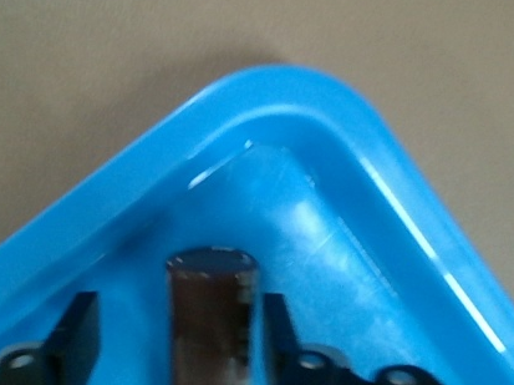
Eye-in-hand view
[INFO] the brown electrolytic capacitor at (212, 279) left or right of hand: right
